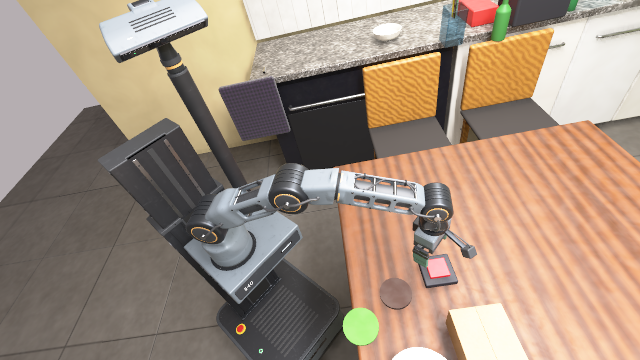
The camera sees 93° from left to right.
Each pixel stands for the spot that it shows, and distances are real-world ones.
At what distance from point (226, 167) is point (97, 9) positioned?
6.414ft

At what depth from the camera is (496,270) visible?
93.1 centimetres

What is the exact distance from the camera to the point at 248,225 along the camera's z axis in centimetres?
108.6

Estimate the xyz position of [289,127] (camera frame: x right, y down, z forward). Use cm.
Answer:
(-20.2, -34.8, 203.7)

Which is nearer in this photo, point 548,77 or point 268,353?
point 268,353

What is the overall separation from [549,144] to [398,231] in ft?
2.42

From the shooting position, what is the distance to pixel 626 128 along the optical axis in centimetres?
220.0

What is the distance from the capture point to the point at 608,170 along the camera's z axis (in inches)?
43.30

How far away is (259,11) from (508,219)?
198.2 centimetres

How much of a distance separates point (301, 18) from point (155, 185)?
1.73 meters

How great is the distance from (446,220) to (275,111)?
1458mm

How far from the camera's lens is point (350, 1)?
2103mm

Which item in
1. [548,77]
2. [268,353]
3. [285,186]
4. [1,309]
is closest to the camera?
[285,186]

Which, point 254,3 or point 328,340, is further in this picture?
point 254,3

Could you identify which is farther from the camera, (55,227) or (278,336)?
(55,227)

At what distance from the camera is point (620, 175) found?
3.532ft

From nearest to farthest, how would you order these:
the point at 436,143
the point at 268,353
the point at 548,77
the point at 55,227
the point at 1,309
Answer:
the point at 268,353 → the point at 436,143 → the point at 548,77 → the point at 1,309 → the point at 55,227

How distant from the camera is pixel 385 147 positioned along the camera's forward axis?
1.88 m

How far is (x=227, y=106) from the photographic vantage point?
1883 millimetres

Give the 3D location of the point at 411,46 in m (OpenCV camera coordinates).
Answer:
(0.522, -0.762, 1.753)

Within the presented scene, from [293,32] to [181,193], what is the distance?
1.71 metres

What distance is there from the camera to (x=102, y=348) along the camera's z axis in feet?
5.92

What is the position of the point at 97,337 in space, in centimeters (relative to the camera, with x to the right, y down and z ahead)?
(-134.6, 95.3, 185.8)
